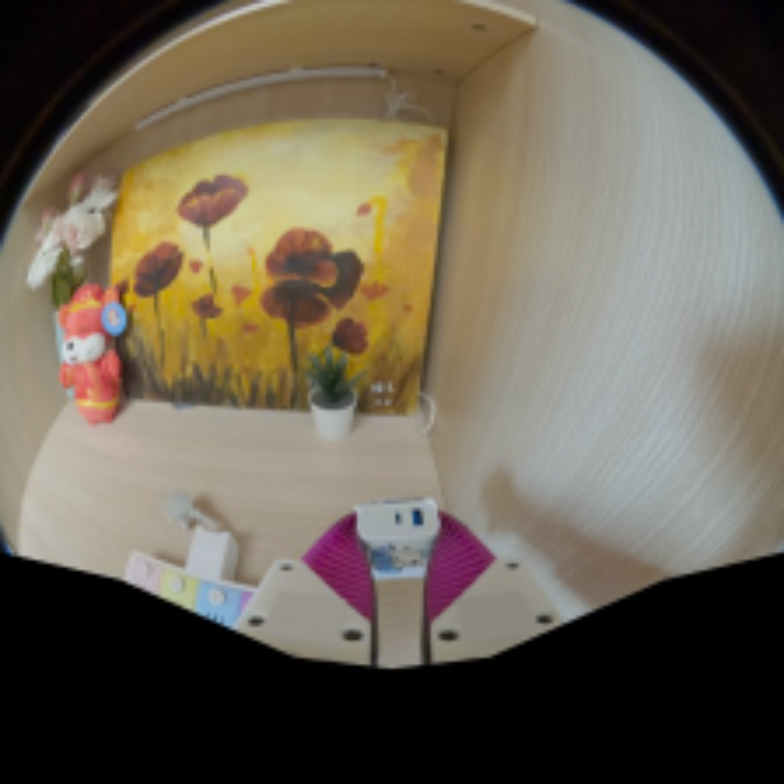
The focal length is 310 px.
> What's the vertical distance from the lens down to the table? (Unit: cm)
About 30.5cm
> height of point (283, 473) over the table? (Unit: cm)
About 0.0cm
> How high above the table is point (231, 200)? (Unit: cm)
About 30.7cm
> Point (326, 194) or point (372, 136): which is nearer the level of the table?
Point (326, 194)
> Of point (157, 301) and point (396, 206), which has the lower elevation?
Point (157, 301)
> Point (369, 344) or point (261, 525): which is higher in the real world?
Point (369, 344)
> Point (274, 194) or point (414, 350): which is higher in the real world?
Point (274, 194)
